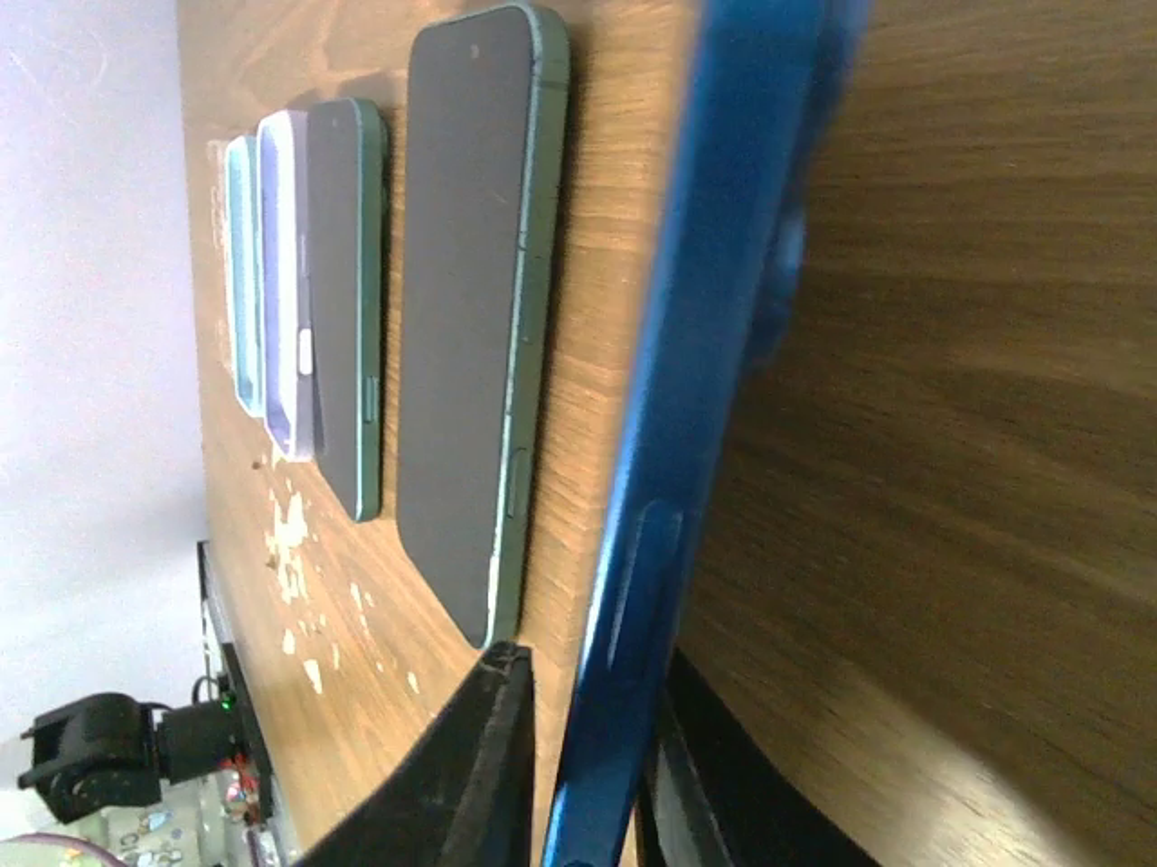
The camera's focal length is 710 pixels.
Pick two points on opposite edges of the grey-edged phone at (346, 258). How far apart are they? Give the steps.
Actual span ≈ 14.4 cm
Edges: (346, 98), (346, 510)
Span in pixels = 510 − 98 = 412 px
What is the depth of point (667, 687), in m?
0.08
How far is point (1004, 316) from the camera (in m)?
0.07
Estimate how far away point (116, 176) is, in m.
0.72
